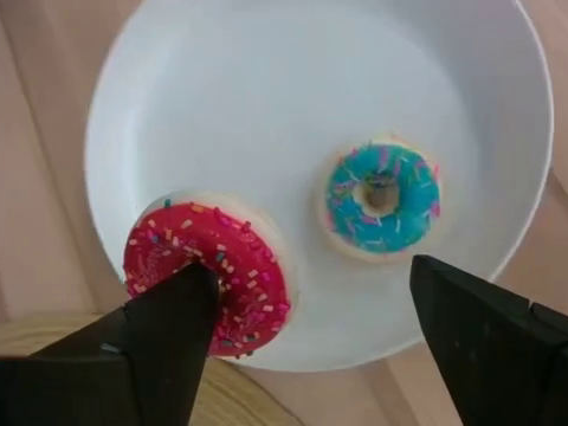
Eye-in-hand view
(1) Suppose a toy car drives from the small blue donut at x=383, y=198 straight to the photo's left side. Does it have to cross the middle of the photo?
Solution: yes
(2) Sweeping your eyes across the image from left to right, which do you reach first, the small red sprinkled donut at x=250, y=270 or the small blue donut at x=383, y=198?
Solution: the small red sprinkled donut
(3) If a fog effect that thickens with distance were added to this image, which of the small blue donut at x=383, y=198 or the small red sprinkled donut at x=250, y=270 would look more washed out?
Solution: the small blue donut
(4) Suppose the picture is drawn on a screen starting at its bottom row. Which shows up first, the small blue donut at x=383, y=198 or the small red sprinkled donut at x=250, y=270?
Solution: the small red sprinkled donut
